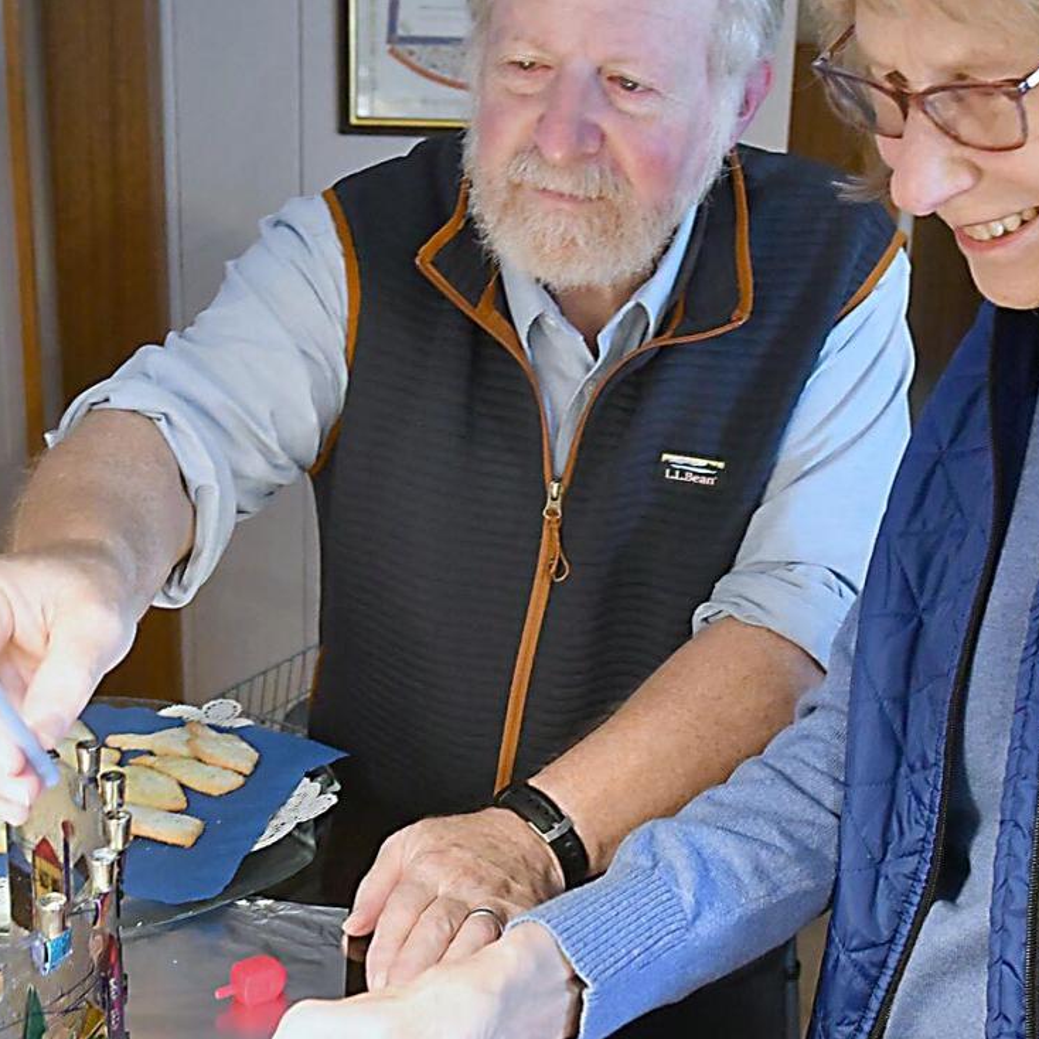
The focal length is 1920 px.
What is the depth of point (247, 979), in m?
1.29
